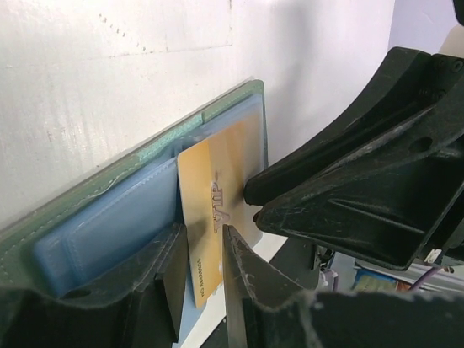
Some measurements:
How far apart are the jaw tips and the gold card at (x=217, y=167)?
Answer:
31 millimetres
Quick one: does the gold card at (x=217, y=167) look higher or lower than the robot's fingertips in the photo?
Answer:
higher
